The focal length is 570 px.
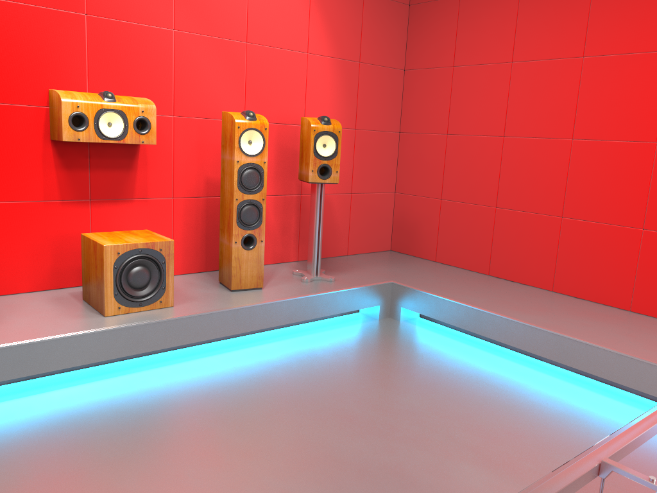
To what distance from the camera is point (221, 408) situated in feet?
8.06

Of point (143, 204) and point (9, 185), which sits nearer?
point (9, 185)

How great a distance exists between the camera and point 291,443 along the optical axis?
221 centimetres

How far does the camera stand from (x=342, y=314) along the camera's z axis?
386cm

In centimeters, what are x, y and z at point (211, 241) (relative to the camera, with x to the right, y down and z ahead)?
(-78, -3, 378)

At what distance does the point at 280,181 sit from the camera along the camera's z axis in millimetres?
4054

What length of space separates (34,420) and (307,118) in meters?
2.25

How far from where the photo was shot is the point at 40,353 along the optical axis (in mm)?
2453

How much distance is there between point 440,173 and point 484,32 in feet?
3.47

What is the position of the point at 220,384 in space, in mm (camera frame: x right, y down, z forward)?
(-511, 653, 2687)

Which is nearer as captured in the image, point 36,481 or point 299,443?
point 36,481

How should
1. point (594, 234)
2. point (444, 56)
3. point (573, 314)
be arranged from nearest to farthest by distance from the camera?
point (573, 314), point (594, 234), point (444, 56)

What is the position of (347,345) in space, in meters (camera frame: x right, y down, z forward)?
(0.11, 0.57, 3.29)

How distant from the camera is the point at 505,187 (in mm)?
4004

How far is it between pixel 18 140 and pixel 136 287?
996mm

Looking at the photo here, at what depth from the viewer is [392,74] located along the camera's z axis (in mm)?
4564

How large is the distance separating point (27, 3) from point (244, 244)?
1.68m

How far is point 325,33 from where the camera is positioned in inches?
160

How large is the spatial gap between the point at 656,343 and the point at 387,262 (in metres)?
2.00

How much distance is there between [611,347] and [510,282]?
125 cm

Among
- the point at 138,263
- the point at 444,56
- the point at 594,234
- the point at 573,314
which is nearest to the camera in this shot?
the point at 138,263

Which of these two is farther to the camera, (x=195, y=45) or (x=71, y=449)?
(x=195, y=45)

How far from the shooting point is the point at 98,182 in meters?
3.25
